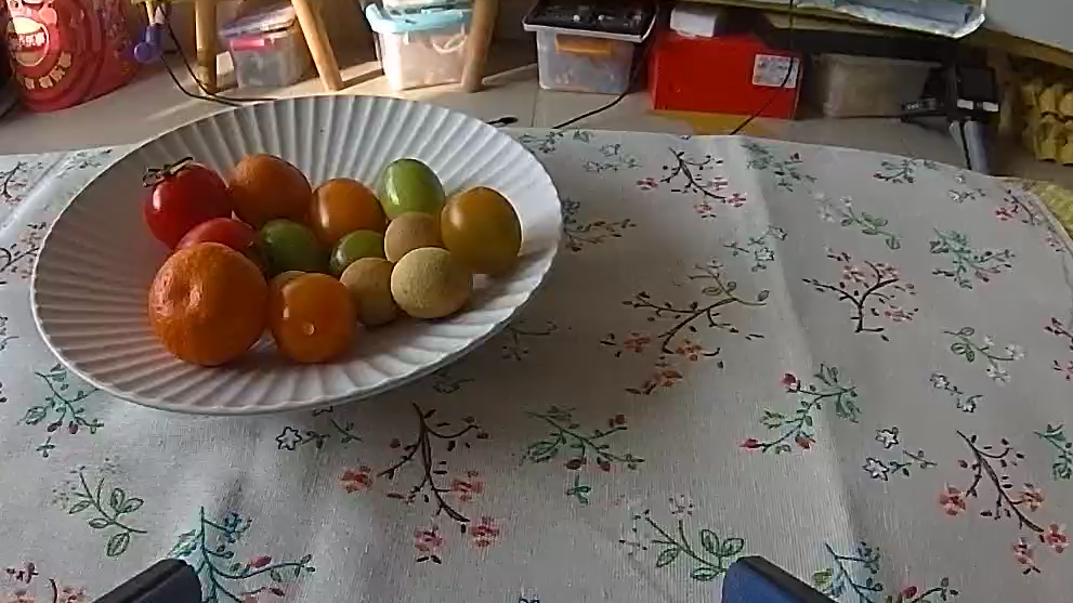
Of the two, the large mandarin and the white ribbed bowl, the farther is the white ribbed bowl.
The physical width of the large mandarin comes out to 1.6 inches.
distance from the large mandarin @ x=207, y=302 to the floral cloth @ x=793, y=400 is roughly 7.9 inches
